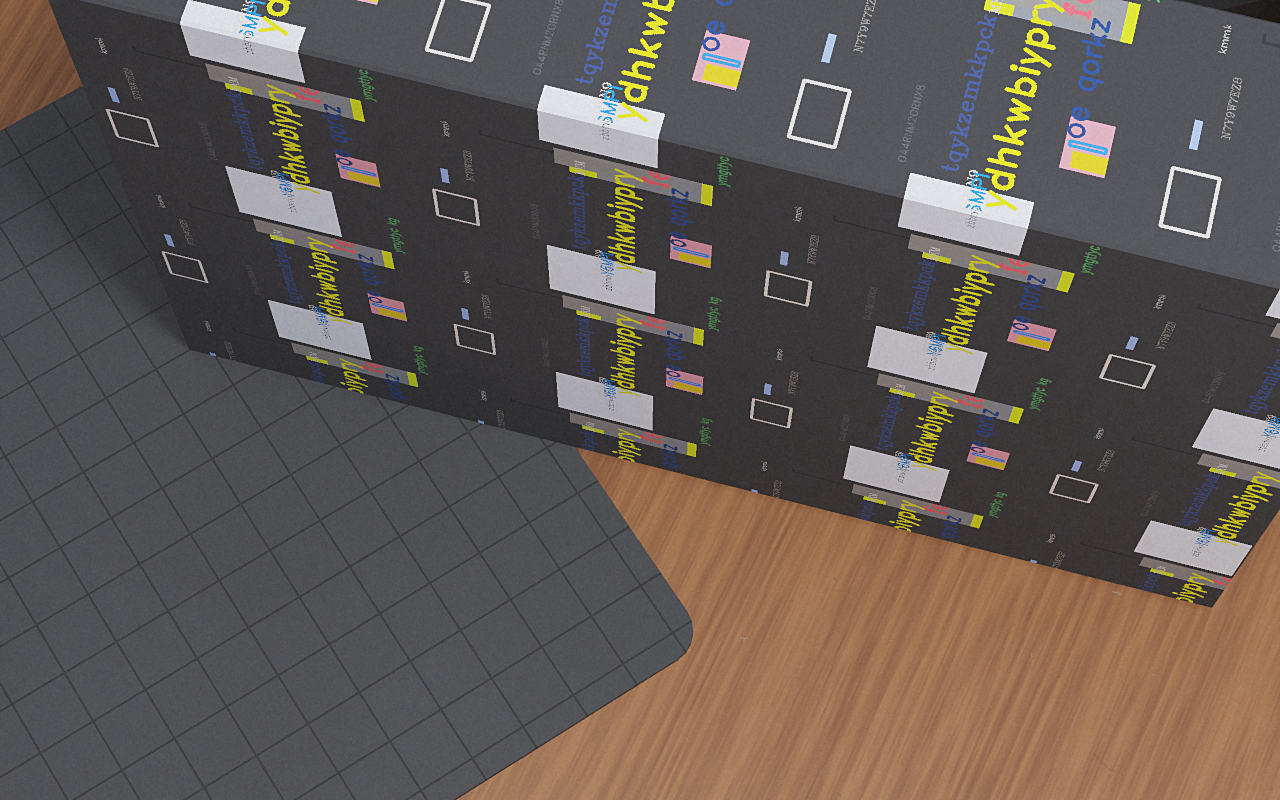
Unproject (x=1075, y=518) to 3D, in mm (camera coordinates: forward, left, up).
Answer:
(684, -111, -30)

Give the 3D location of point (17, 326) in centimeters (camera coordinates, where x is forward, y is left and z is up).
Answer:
(74.8, 17.4, 2.1)

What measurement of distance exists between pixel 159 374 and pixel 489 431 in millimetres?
93

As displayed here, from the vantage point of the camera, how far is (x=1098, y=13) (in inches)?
22.03

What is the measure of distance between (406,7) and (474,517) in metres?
0.203

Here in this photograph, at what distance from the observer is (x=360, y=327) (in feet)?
2.275

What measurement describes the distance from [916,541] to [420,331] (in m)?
0.149

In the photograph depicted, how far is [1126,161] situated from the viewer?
547mm

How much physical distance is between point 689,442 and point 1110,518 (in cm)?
11.2

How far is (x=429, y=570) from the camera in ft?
2.368

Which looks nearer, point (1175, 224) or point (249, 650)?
point (1175, 224)

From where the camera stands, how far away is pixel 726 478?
2.379ft

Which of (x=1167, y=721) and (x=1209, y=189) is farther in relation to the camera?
(x=1167, y=721)

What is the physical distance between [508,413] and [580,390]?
0.121ft

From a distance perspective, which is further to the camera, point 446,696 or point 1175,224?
point 446,696

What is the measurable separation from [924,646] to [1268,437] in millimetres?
141

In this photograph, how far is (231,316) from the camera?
0.711 metres

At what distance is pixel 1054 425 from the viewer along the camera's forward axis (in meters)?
0.632

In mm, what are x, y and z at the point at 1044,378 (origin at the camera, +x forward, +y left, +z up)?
(608, -92, 5)

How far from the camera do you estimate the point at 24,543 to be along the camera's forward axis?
2.376 feet

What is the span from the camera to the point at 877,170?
54.6cm
